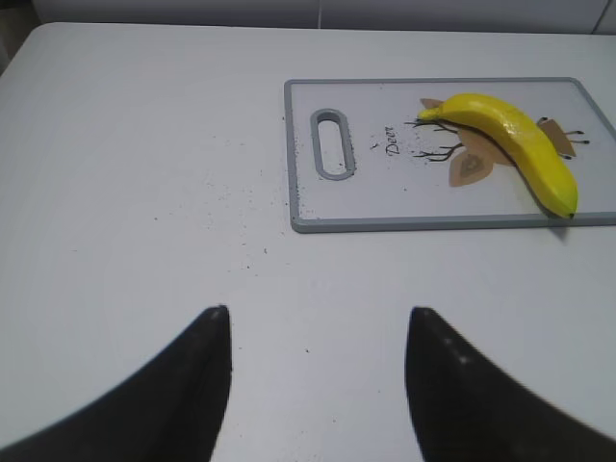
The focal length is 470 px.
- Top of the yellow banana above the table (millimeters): 41
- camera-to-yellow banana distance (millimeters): 452
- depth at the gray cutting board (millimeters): 461
